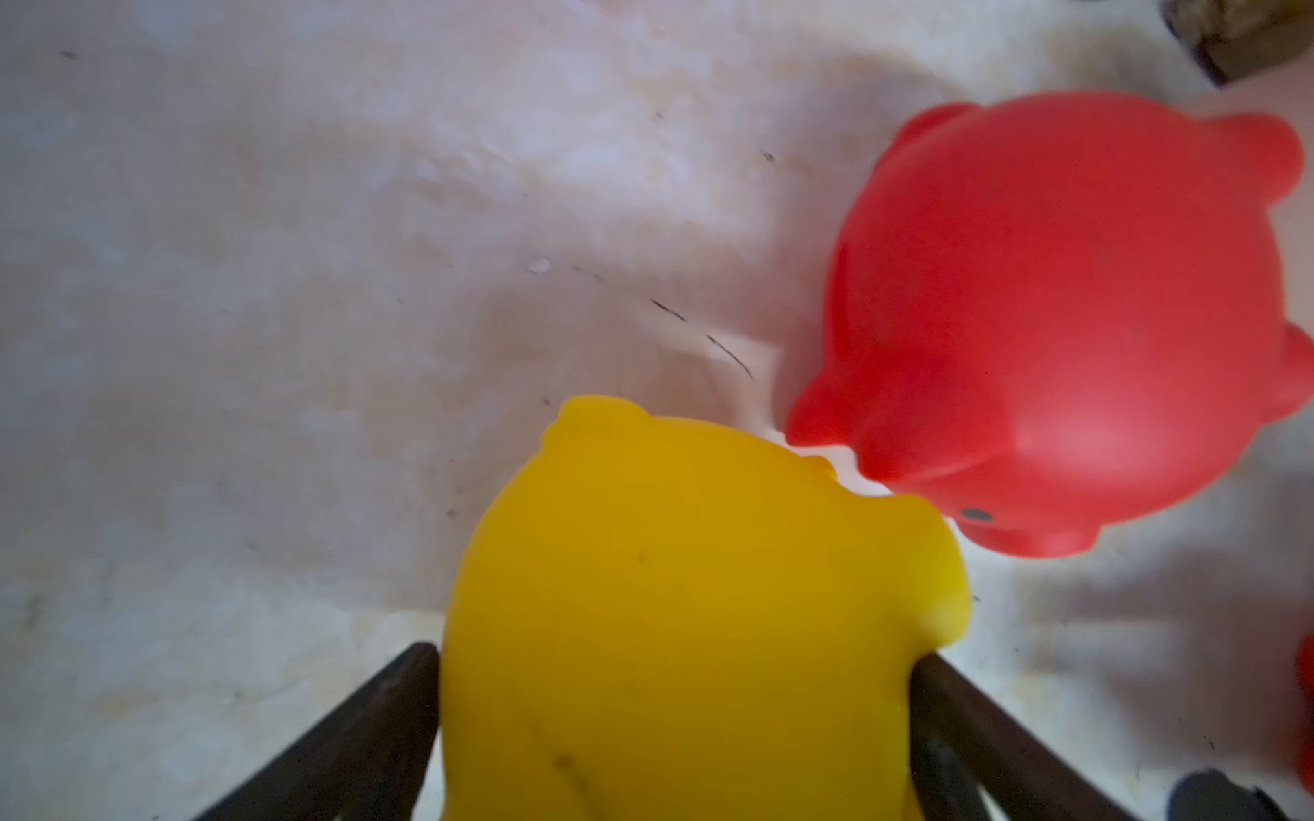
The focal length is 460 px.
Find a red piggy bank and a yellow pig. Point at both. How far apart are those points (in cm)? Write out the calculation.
Red piggy bank: at (1065, 349), depth ≈ 9.8 cm
Yellow pig: at (700, 611), depth ≈ 7.1 cm
Gap across the image ≈ 9.0 cm
Depth gap = 9.8 - 7.1 = 2.7 cm
Straight-line distance = √(gap across the image² + depth gap²) = √(9.0² + 2.7²) = 9.4 cm
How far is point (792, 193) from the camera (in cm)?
18.5
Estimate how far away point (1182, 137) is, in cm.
10.3
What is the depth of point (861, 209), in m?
0.133
